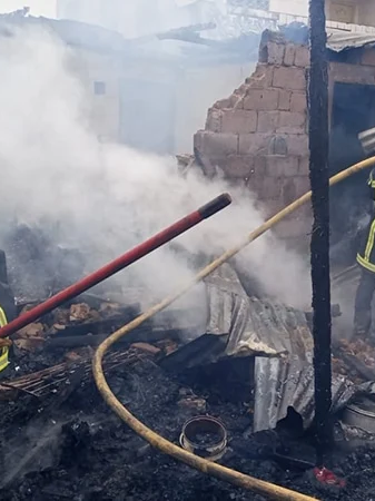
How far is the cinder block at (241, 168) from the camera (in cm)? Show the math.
Edges: (223, 167), (255, 167)
Real size ≈ 38.0 cm
Size in the image = 255 - 223 = 32 px
Focal length ≈ 580 px
Depth = focal length · real size / size in the image = 580 · 38.0 / 32 = 688.8 cm
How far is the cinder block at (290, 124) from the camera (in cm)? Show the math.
Edges: (275, 126), (308, 126)
Real size ≈ 39.8 cm
Size in the image = 308 - 275 = 33 px
Depth = focal length · real size / size in the image = 580 · 39.8 / 33 = 699.5 cm
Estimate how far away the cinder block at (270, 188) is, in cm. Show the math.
Edges: (270, 176), (270, 200)
Real size ≈ 29.9 cm
Size in the image = 200 - 176 = 24 px
Depth = focal length · real size / size in the image = 580 · 29.9 / 24 = 722.6 cm
